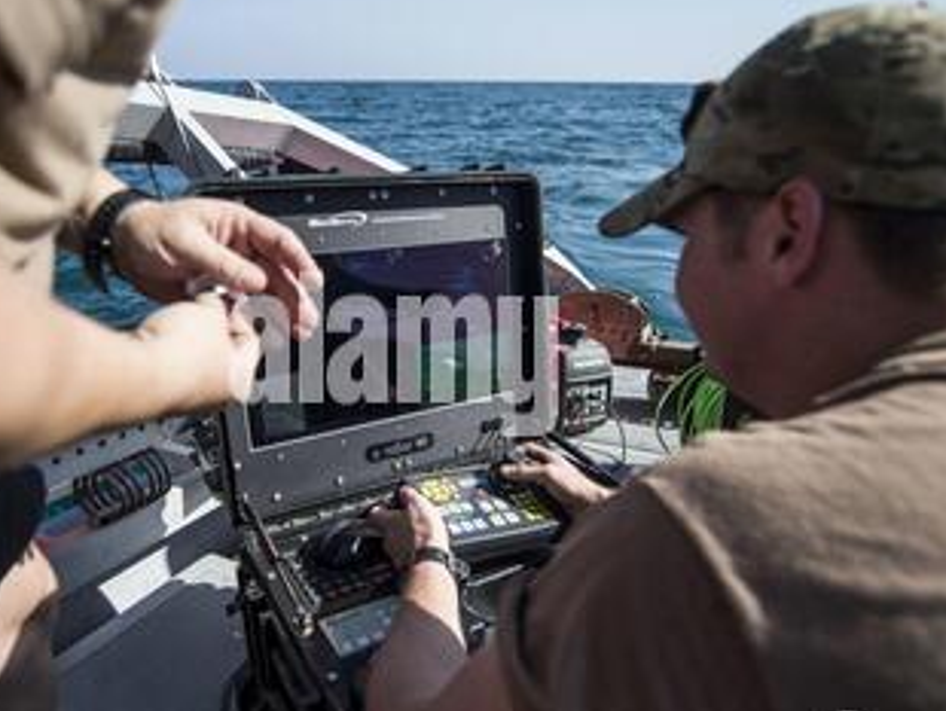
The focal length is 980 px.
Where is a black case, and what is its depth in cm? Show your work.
Position in the image: (392, 434)
Opposite edges: (315, 505), (459, 175)
Apparent span = √((459 - 315)² + (505 - 175)²) = 360 px
True span ≈ 40.6 cm
Distance = focal length · true span / apparent span = 980 · 40.6 / 360 = 110.5 cm
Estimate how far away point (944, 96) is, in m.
0.662
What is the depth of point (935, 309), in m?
0.675
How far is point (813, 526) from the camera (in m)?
0.592
